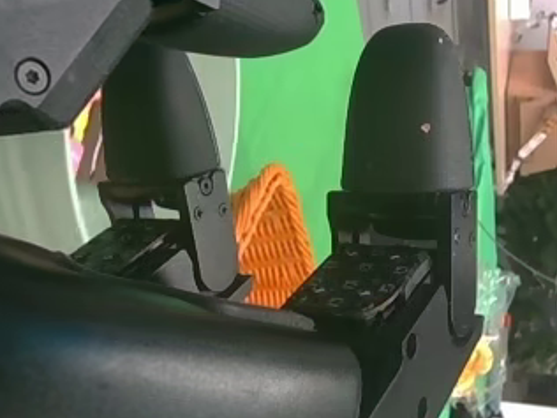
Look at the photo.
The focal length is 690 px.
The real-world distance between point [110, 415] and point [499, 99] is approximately 218 centimetres.
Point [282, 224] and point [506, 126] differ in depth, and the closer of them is point [282, 224].
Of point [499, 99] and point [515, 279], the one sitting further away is point [499, 99].
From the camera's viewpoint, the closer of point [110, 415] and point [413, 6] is point [110, 415].
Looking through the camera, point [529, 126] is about 231 centimetres away.
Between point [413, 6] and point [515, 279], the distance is 128 centimetres.
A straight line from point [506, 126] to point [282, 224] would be 194 centimetres long.
